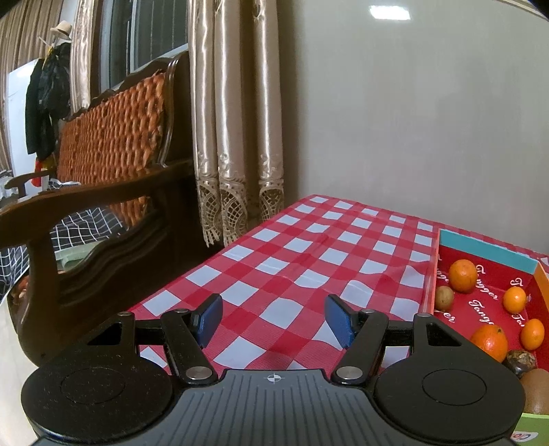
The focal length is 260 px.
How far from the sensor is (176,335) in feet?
0.259

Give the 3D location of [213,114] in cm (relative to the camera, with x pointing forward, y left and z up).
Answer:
(50.0, 13.1, 26.3)

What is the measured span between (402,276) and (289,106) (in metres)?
0.469

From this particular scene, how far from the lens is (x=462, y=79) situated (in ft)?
1.053

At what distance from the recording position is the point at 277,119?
52.2 cm

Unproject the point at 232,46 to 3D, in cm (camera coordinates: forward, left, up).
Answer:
(41.8, 8.6, 39.3)

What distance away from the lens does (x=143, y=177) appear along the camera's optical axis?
519 mm

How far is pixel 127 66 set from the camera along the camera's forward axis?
1.137 meters

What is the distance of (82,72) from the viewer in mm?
1054

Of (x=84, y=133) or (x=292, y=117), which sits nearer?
(x=292, y=117)

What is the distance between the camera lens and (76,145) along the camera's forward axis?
108.1 centimetres

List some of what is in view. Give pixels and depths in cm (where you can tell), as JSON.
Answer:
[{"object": "kiwi", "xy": [535, 391]}, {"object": "wooden bench", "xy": [113, 144], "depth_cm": 75.1}, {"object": "brown fruit", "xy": [444, 296], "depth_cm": 21.2}]

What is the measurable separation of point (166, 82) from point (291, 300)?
0.638m

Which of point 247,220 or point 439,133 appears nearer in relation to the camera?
point 439,133

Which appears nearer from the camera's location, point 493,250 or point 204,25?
point 493,250

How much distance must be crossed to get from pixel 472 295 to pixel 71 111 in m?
2.220

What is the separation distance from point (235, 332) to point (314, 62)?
1.828 feet

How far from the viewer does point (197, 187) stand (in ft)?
1.979
